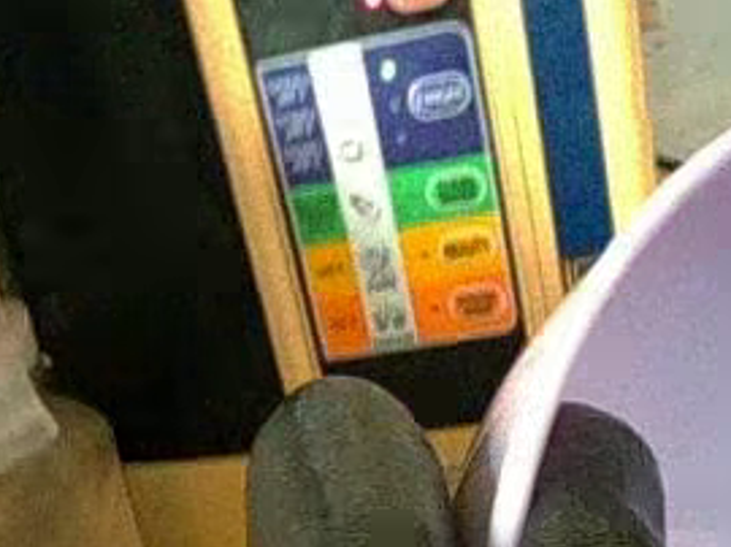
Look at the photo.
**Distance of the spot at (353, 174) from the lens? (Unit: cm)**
35.1 cm

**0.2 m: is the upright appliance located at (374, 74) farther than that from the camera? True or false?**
true

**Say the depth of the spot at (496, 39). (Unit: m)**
0.335 m

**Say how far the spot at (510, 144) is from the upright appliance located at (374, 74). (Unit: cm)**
4.7 cm

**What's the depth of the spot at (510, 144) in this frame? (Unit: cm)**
34.2 cm

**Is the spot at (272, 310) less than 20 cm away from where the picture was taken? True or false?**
false

